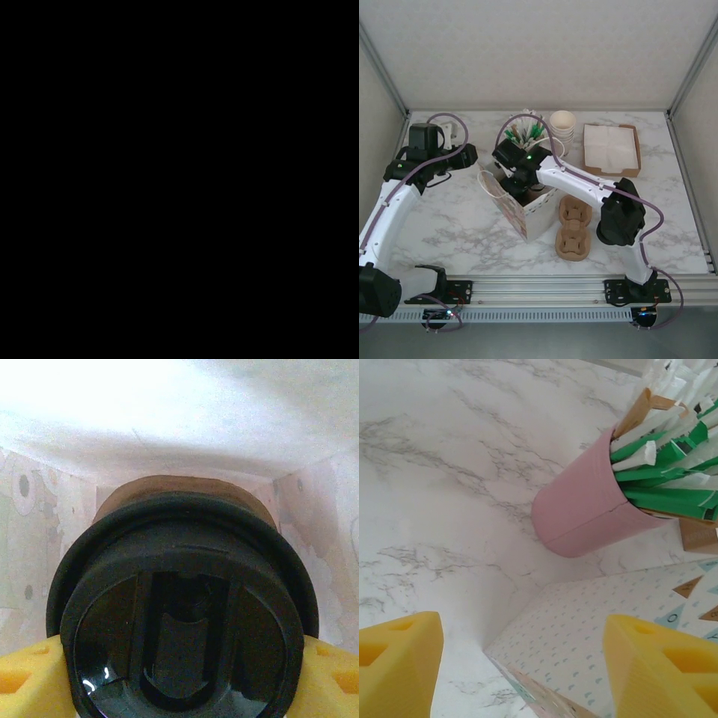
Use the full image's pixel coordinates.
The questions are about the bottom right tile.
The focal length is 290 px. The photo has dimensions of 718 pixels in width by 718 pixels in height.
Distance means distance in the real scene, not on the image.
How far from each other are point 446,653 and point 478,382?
347 millimetres

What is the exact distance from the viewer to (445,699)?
28.4 centimetres

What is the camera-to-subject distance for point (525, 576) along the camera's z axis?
353mm

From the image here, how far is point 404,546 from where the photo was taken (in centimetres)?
30.2

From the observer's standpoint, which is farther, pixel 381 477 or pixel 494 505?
pixel 494 505

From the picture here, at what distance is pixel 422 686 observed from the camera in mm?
78

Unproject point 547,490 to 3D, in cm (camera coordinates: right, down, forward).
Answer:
(1.0, -5.7, 35.1)

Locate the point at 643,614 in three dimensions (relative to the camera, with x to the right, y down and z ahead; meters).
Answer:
(0.058, 0.043, 0.166)

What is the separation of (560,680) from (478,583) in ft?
0.598

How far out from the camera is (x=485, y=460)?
0.368 m

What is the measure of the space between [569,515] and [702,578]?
0.528 ft

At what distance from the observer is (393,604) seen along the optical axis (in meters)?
0.285

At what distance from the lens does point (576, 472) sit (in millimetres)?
287

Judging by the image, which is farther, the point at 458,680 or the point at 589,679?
the point at 458,680

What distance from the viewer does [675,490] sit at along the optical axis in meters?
0.201

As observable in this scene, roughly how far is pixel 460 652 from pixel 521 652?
0.312 ft

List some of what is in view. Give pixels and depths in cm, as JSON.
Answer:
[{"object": "pink cup", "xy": [582, 515], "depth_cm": 28.7}]
